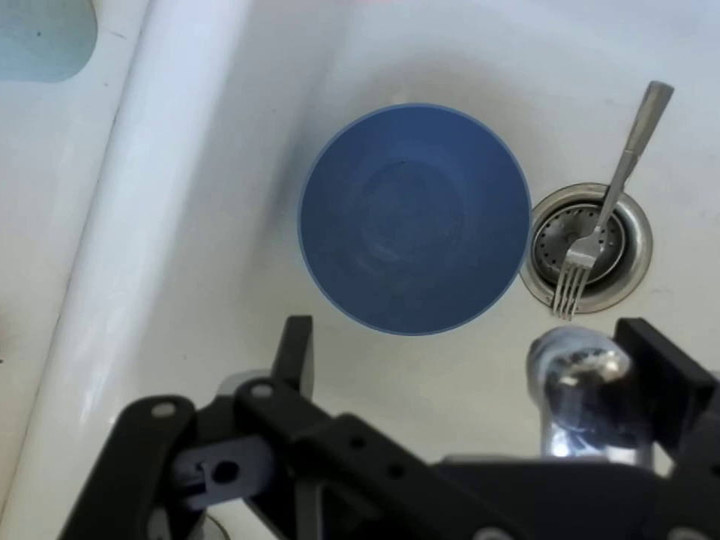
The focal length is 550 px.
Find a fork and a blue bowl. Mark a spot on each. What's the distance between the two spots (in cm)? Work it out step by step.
Fork: pixel (625, 160), depth ≈ 45.3 cm
Blue bowl: pixel (415, 217), depth ≈ 46.5 cm
Offset across the image ≈ 17.8 cm
Depth offset = 46.5 - 45.3 = 1.2 cm
Total distance = √(offset across the image² + depth offset²) = √(17.8² + 1.2²) = 17.8 cm
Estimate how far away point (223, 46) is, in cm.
26.8
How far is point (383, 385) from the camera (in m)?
0.478
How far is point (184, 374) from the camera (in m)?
0.361
